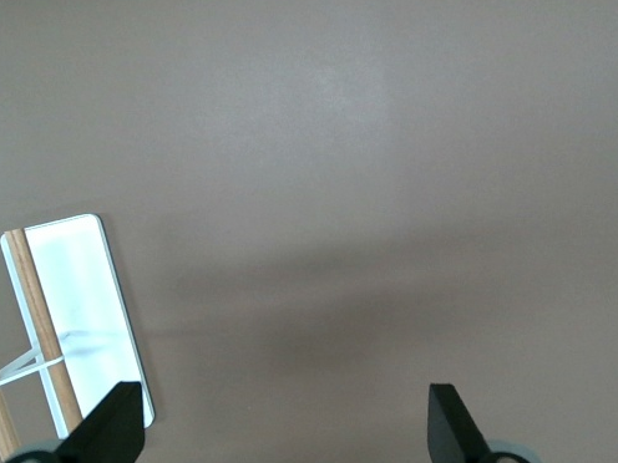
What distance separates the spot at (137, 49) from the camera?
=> The spot at (137, 49) sits about 487 mm away.
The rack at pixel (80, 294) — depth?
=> The camera is 524 mm from the rack at pixel (80, 294).
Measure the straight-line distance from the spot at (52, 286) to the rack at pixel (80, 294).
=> Best guess: 31 mm.
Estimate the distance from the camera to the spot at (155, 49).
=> Estimated at 486 mm.
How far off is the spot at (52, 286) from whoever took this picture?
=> Depth: 524 mm.
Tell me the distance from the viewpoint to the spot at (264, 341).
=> The camera is 528 mm from the spot at (264, 341).
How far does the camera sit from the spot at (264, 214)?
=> About 508 mm.
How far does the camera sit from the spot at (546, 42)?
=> 475 mm or so.
